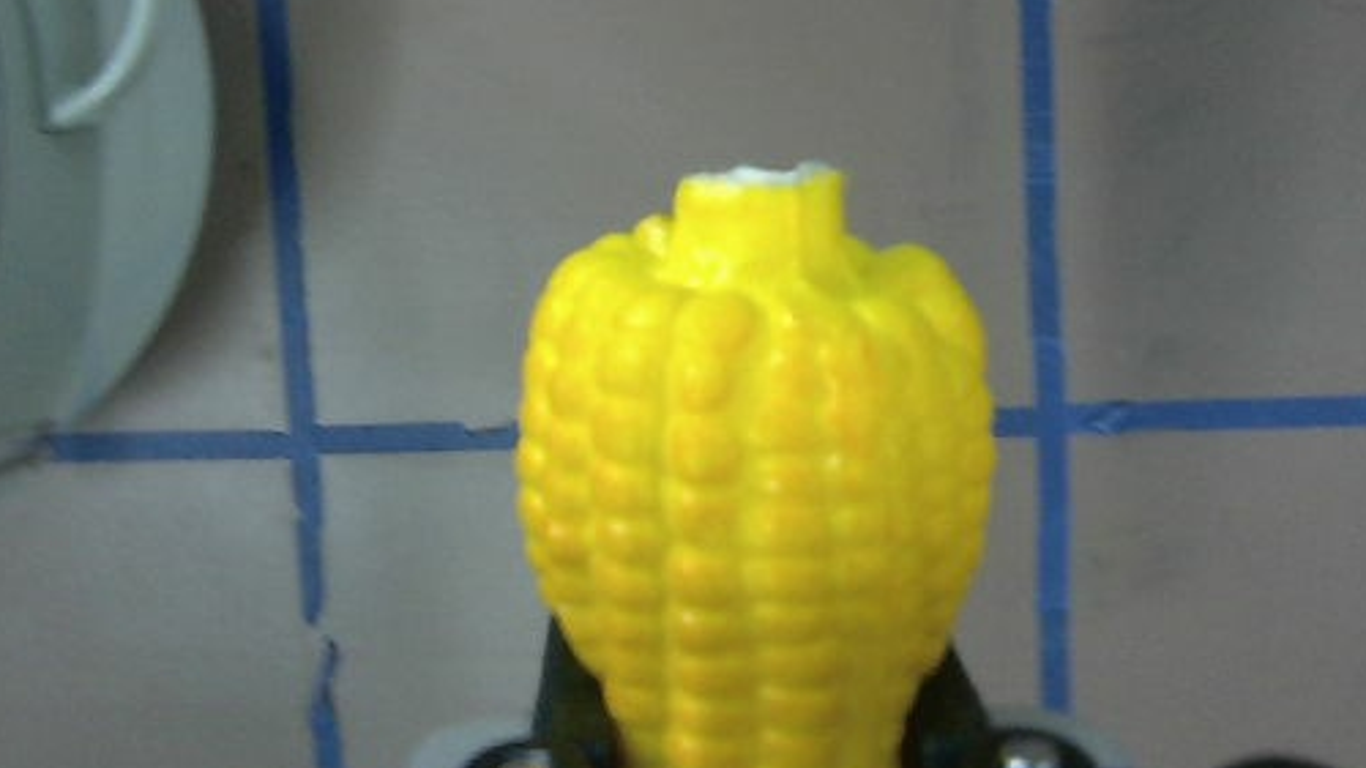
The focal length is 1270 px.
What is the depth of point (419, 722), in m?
0.430
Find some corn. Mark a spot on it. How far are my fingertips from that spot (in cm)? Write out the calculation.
Where the fingertips would meet: pixel (739, 657), depth ≈ 16.0 cm
Corn: pixel (758, 449), depth ≈ 11.2 cm
Ahead = object depth − fingertip depth = 11.2 − 16.0 = -4.8 cm
Right of the fingertips ≈ -0.2 cm
Down from the fingertips ≈ -3.6 cm
Straight-line distance = √(ahead² + right² + down²) = √((-4.8)² + (-0.2)² + (-3.6)²) = 6.0 cm
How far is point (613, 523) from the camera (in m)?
0.118
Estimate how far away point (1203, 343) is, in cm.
40.0
